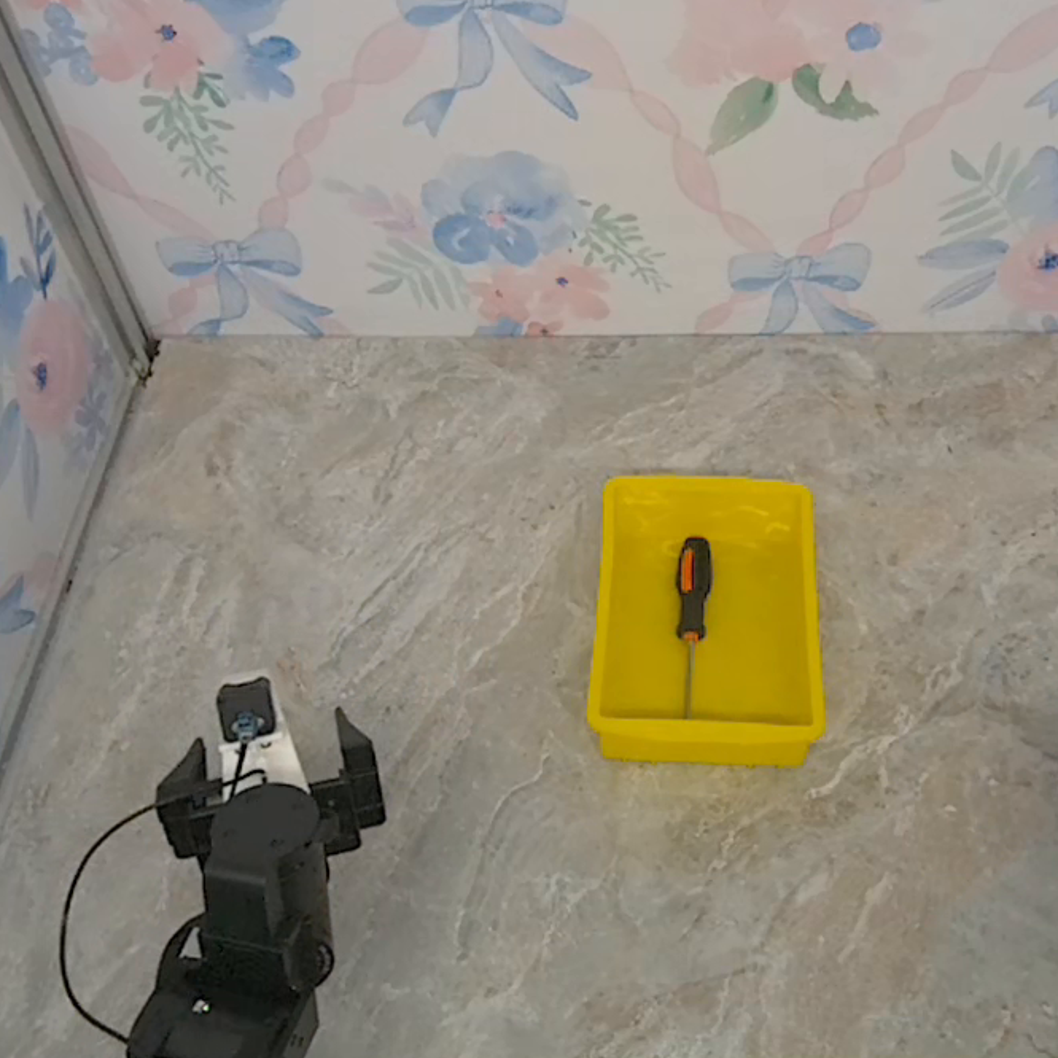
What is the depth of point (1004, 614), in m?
1.027
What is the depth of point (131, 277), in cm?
119.5
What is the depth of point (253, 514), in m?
1.094
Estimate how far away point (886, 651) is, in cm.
100.6
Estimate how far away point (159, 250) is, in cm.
117.5
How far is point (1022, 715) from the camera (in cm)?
96.8
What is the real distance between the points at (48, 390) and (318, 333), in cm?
26.9
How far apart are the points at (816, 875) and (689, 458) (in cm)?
41.4
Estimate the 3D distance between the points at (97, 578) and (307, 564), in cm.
18.3
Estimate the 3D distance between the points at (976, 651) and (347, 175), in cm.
70.9
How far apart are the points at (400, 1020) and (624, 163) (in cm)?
73.3
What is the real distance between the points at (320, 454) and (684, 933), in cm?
56.2
